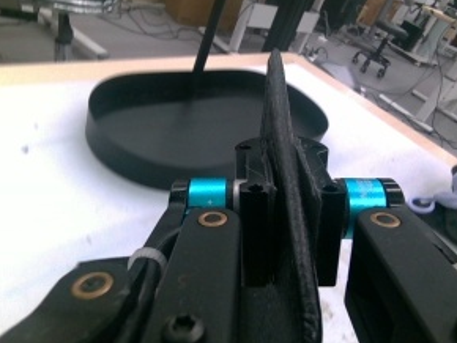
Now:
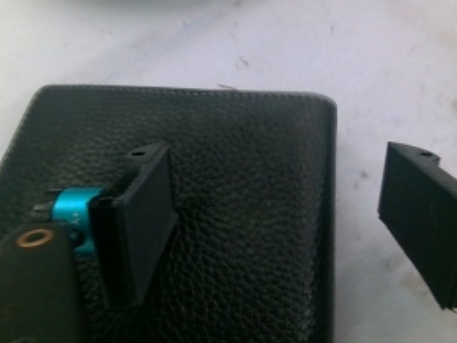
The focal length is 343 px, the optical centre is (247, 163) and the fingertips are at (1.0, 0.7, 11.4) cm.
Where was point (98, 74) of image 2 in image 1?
[117, 238]
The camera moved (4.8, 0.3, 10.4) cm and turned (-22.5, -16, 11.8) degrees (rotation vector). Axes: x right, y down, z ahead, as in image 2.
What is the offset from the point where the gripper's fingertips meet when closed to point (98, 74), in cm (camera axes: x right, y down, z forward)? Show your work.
In image 1: (117, 238)
Lens distortion: small
Without the rotation = (117, 238) rotated by (22.5, 16, -11.8) degrees = (223, 115)
Shift in x = 223 - 98 = 125 px
Pixels from centre = 223 - 247 = -24 px
Depth = (focal length × move right - pixels from centre × move ahead) / shift = (343 × 4.8 - (-24) × 10.4) / 125 = (1646.4 - (-249.6)) / 125 = 1896 / 125 = 15.2 cm
Right of the camera = (x - centre x) × depth / focal length = (98 - 247) × 15.2 / 343 = -6.6 cm
Down from the camera = (y - centre y) × depth / focal length = (74 - 163) × 15.2 / 343 = -3.9 cm
From the fingertips = (right, down, depth) - fingertips = (-6.6, -3.9, 15.2) - (1.0, 0.7, 11.4) = (-7.6, -4.6, 3.8) cm
Between the fingers? no
